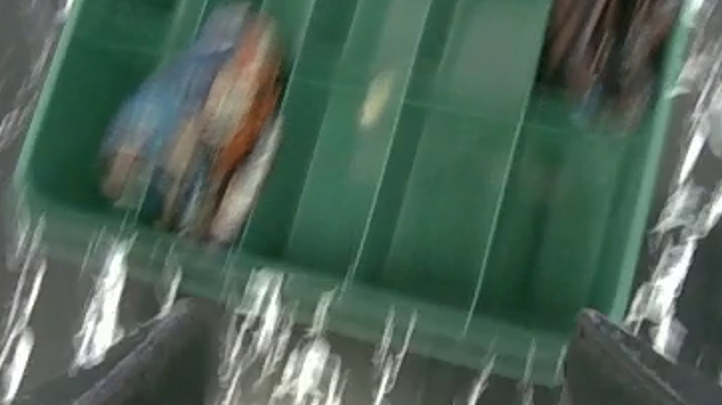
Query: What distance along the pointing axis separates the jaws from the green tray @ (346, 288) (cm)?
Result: 14 cm
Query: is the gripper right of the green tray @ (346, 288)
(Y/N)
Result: Y
